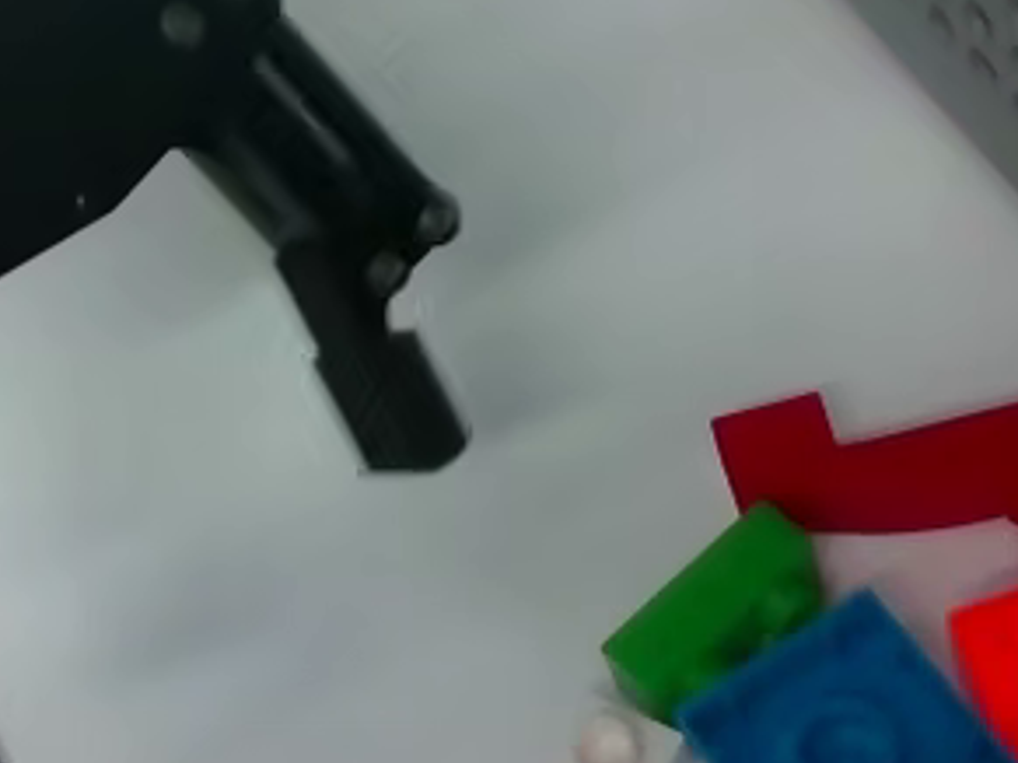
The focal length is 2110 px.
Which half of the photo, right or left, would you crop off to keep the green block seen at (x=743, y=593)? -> left
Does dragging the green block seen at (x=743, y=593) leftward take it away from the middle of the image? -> no
